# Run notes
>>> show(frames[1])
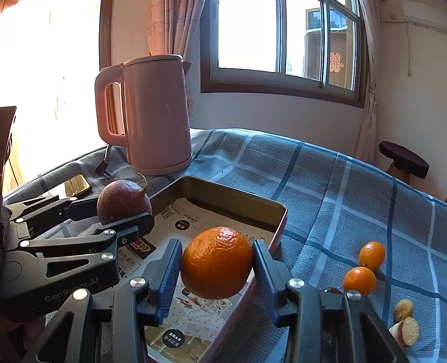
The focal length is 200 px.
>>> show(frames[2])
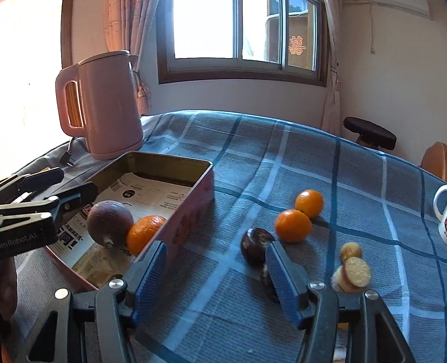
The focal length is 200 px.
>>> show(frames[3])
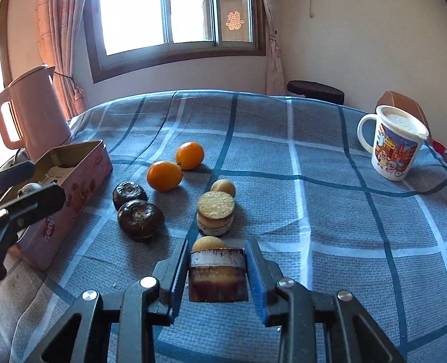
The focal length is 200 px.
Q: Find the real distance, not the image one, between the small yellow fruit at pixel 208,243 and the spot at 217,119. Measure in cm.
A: 26.2 cm
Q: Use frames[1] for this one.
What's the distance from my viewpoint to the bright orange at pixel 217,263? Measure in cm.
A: 9.7 cm
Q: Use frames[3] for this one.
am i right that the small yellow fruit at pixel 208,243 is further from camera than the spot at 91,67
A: no
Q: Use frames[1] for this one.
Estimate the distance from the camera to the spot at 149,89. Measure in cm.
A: 31.2 cm
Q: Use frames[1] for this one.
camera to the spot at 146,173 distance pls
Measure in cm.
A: 37.5 cm
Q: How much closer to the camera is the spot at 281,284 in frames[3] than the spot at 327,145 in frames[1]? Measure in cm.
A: 165.0 cm
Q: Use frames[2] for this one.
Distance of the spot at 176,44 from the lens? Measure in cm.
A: 103.4 cm
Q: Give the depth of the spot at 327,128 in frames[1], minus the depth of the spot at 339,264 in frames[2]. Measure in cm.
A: 145.5 cm
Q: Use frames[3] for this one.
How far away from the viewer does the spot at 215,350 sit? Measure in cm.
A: 9.7 cm
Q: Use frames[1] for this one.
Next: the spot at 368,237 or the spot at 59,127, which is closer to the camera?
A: the spot at 368,237
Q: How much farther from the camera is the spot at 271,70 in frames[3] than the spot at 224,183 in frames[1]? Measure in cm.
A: 168.2 cm
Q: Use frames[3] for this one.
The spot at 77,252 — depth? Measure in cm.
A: 15.5 cm
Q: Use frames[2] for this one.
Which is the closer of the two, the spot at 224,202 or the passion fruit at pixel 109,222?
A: the passion fruit at pixel 109,222
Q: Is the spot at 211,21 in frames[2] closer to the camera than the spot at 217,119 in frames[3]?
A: no
